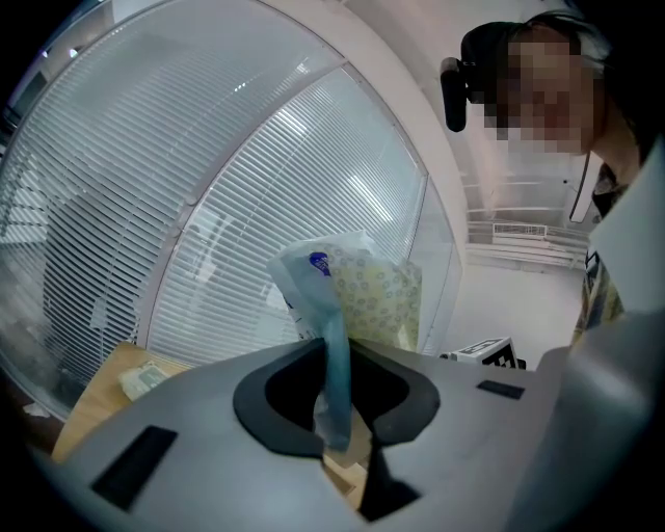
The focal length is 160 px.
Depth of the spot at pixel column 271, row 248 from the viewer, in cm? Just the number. 49.2
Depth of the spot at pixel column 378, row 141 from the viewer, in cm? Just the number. 75.0
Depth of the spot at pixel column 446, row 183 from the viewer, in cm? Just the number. 145.7
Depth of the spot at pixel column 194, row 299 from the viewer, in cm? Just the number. 36.4
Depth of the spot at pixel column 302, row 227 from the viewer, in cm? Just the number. 54.9
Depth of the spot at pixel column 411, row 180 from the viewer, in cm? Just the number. 97.7
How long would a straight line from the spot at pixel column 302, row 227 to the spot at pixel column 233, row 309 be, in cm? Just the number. 36.1
